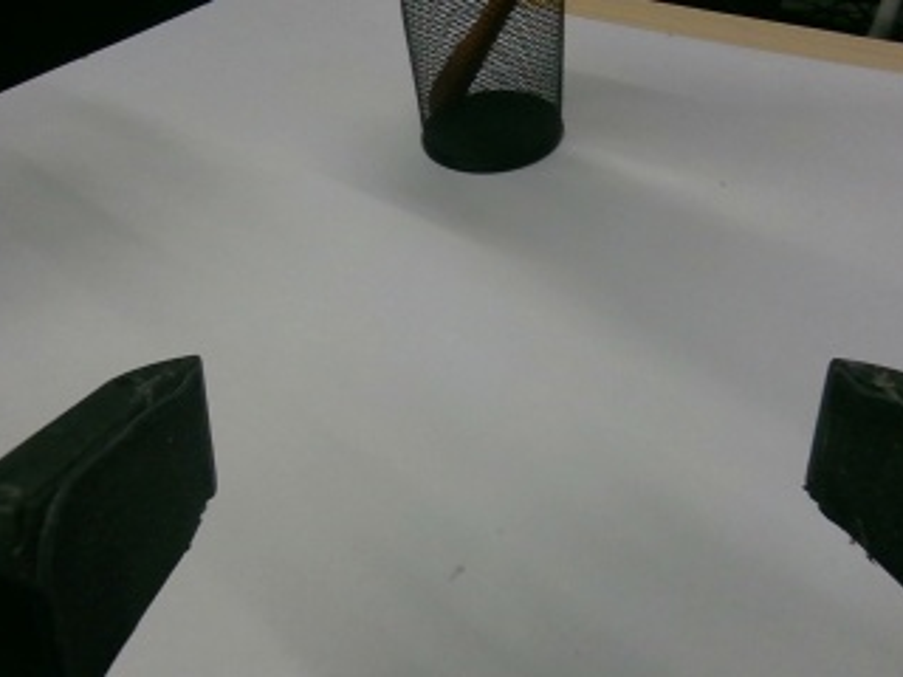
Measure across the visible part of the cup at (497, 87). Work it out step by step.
Physical size ≈ 7.4 cm
Opposite edges: (416, 87), (560, 87)
Apparent size = 560 - 416 = 144 px
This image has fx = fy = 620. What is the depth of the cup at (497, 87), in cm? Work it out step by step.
Depth = focal length × physical size / apparent size = 620 × 7.4 / 144 = 31.9 cm
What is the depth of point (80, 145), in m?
0.41
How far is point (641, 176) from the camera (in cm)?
31.6
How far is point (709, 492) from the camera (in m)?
0.20
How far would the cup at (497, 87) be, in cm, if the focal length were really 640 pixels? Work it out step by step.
Depth = focal length × physical size / apparent size = 640 × 7.4 / 144 = 32.9 cm
